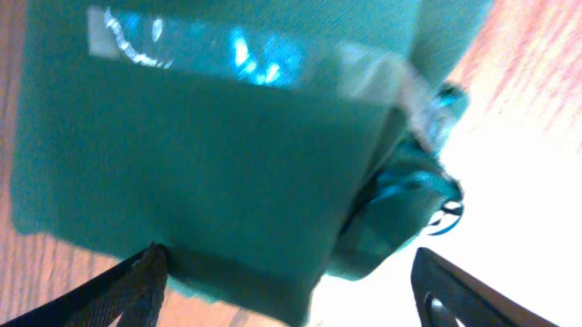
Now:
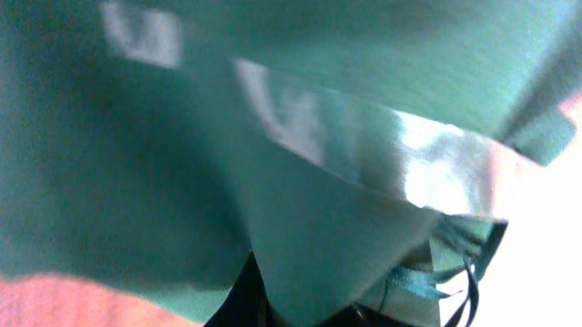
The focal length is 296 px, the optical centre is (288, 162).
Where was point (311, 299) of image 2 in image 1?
on the gripper
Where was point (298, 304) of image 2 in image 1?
on the gripper
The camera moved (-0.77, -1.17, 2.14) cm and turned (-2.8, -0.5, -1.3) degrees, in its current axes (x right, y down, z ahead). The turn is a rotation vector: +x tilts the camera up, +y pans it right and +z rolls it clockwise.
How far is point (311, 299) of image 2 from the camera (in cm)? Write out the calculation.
Same point in image 1: it moves with the camera, so can't triangulate
Depth by eye: about 6.2 cm
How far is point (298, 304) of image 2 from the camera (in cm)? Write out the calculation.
Same point in image 1: it moves with the camera, so can't triangulate
Depth by eye: about 6.2 cm
